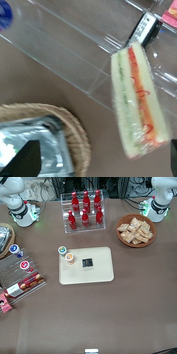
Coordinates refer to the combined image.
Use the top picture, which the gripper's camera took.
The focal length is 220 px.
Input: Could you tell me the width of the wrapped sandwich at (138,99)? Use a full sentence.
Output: Edge to edge, the wrapped sandwich at (138,99) spans 0.056 metres.
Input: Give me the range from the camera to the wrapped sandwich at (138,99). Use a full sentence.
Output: The camera's distance to the wrapped sandwich at (138,99) comes out to 0.261 metres.
